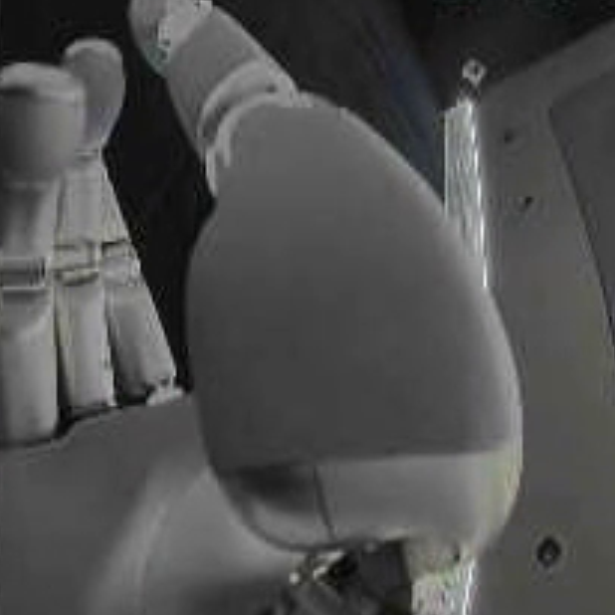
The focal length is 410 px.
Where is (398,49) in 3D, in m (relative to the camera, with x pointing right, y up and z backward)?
(0.583, 1.135, -2.120)

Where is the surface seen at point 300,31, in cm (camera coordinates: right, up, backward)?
(0.6, 75.4, -125.8)

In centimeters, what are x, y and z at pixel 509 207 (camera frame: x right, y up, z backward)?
(103.8, 34.0, -195.8)

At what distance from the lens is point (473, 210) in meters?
2.09

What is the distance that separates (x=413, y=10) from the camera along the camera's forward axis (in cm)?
220.0

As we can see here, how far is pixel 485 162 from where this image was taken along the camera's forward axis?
7.208 ft

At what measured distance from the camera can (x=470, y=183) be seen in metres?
2.19

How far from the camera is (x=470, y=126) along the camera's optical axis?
93.49 inches

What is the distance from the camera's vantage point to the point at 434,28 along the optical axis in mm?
2256

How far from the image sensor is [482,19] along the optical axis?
220.7cm

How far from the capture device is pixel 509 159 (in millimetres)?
2098

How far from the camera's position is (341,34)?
152.6 centimetres
